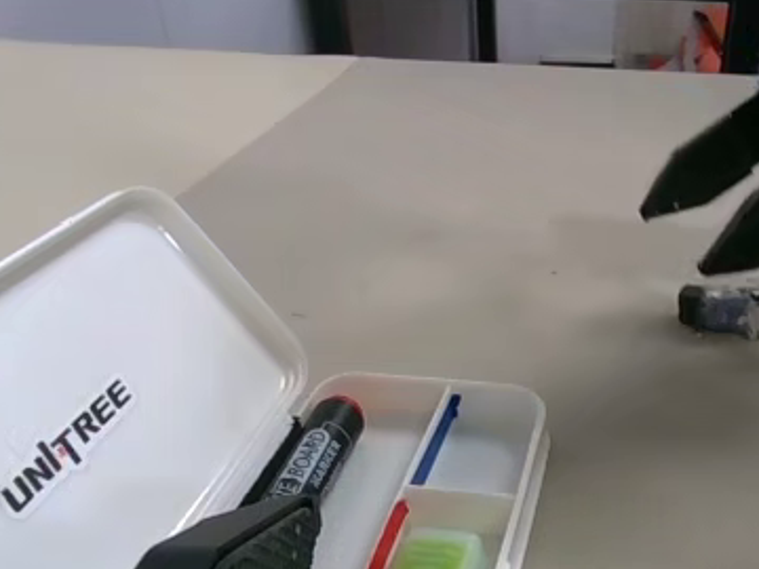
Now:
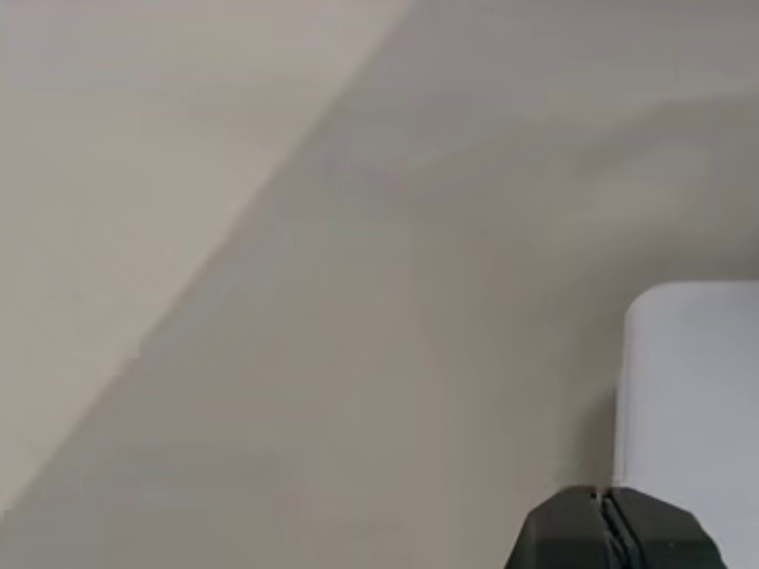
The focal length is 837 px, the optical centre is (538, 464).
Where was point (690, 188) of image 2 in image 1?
[460, 265]
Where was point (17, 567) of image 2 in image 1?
out of view
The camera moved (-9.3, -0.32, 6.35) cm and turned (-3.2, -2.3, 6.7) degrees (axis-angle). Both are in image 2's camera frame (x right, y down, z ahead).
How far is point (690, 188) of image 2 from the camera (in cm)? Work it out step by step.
Same point in image 1: (460, 265)
Lens distortion: small
Without the rotation = (460, 265) rotated by (3.2, 2.3, -6.7) degrees = (467, 224)
Disparity in x = 467 − 690 = -223 px
Pixels from centre = 467 − 538 = -71 px
Depth = (focal length × move right − pixels from centre × move ahead) / disparity = (837 × (-9.3) − (-71) × 6.35) / (-223) = (-7784.1 − (-450.85)) / (-223) = -7333.25 / (-223) = 32.9 cm
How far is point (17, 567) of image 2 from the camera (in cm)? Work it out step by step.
Same point in image 1: out of view, so can't triangulate
Estimated depth ≈ 21.5 cm
